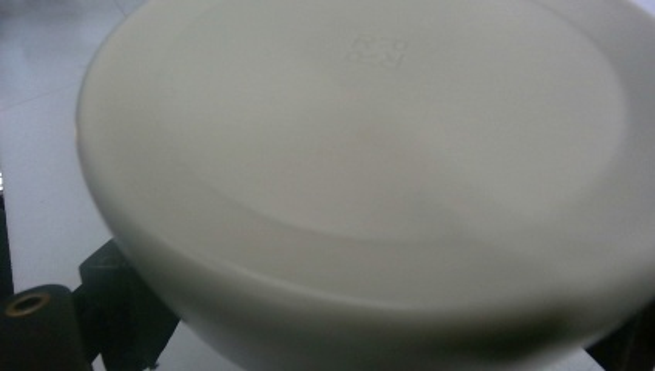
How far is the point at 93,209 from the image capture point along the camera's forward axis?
0.17 meters

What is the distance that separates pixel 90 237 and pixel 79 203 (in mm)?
25

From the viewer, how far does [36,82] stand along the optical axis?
0.23m

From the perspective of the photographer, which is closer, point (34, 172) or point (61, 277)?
point (61, 277)

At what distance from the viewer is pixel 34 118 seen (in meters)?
0.21

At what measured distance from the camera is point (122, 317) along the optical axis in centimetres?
6.9

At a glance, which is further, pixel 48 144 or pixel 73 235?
pixel 48 144

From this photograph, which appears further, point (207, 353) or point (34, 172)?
point (34, 172)

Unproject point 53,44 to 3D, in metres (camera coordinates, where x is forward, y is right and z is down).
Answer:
(0.264, -0.217, -0.113)

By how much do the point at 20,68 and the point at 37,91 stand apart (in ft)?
0.12

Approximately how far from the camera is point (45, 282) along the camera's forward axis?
0.15 metres

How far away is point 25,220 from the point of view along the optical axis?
0.17 m

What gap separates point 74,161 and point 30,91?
0.09m

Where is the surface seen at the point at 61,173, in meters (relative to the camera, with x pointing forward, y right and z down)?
(0.185, -0.148, -0.007)

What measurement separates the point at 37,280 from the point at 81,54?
0.618 ft

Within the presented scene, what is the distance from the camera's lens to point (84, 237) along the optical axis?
16.1cm

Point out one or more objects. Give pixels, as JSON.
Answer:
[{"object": "bowl", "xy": [363, 169]}]

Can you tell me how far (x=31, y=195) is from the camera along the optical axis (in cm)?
17.7
